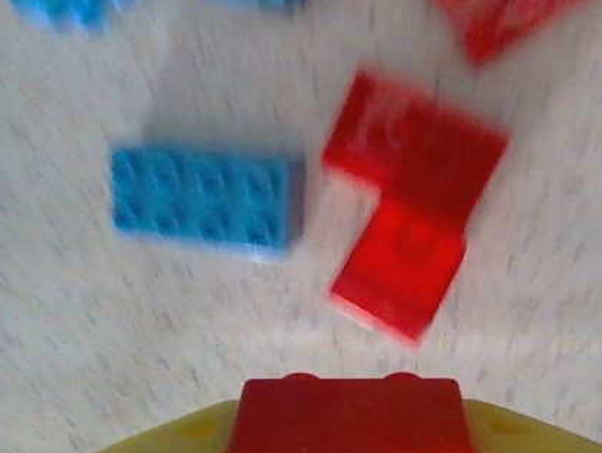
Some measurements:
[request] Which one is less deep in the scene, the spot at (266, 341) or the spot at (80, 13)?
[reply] spot at (80, 13)
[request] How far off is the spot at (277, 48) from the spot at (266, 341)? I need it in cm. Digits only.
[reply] 10.7
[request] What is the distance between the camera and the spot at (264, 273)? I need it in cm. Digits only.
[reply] 21.1
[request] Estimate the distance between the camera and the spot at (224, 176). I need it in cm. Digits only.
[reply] 18.2
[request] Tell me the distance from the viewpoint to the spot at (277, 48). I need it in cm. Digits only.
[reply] 18.9
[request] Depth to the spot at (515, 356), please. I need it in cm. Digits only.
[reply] 19.0
